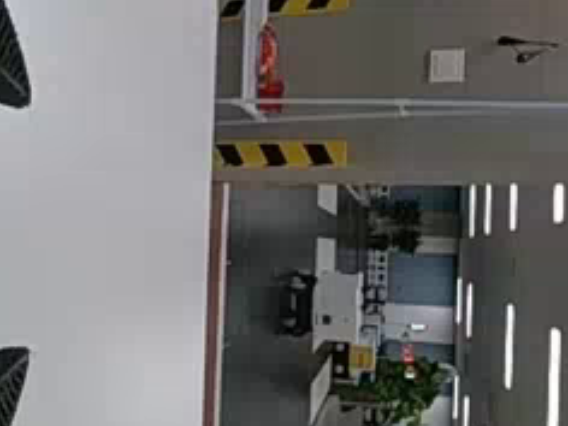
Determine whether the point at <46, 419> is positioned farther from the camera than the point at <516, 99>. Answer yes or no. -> No.
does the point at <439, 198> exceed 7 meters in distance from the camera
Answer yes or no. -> Yes.
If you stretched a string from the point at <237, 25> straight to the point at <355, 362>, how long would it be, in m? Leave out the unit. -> 7.36
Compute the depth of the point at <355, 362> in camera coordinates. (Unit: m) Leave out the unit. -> 8.70
